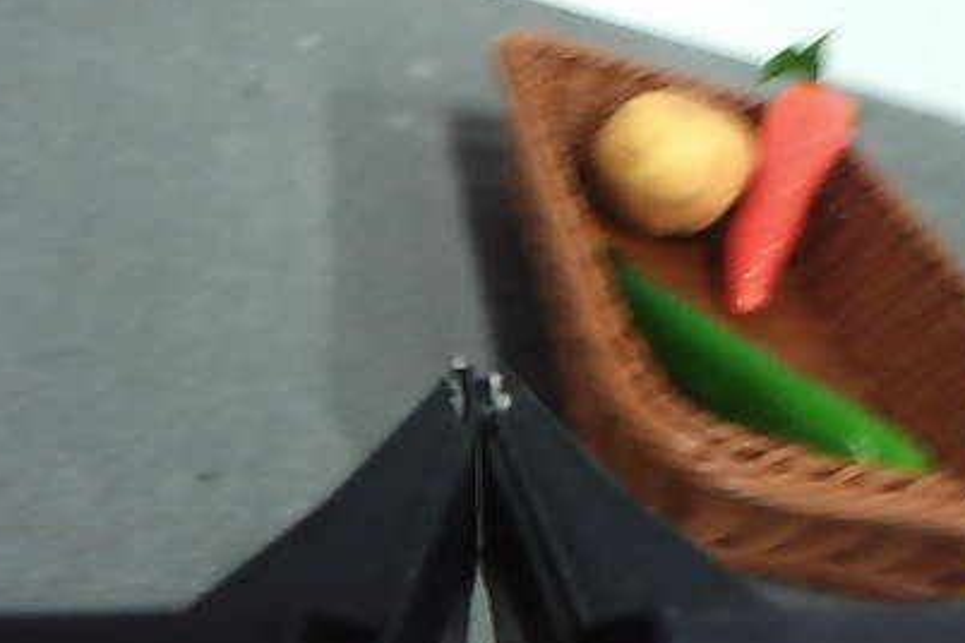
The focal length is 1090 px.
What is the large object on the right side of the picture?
It is a brown woven basket.

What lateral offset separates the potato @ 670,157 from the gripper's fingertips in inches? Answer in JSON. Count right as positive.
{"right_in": 3.2}

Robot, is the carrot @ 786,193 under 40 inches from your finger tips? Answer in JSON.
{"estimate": true}

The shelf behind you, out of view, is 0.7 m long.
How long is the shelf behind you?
The shelf behind you is 0.7 m long.

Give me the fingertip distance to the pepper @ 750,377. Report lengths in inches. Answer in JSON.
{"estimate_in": 10.1}

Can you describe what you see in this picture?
Your black gripper is over a grey surface beside a brown woven basket that holds a round yellowish item, a red-orange carrot-like item with a green top, and a long green vegetable.

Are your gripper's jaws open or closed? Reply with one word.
Closed

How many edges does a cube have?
Twelve edges

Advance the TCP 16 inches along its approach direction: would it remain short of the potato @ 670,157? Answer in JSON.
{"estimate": false}

